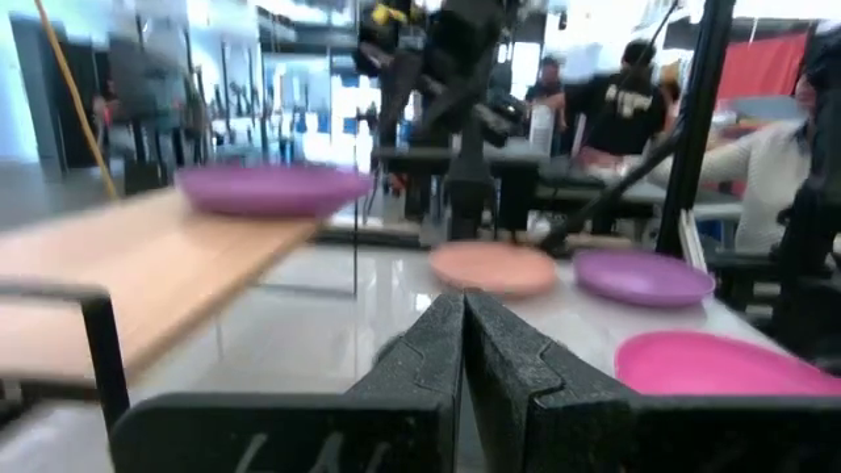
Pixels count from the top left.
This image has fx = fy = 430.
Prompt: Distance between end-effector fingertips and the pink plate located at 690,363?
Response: About 426 mm.

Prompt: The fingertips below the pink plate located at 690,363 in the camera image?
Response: No.

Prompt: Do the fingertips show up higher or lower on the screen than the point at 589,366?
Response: Higher.

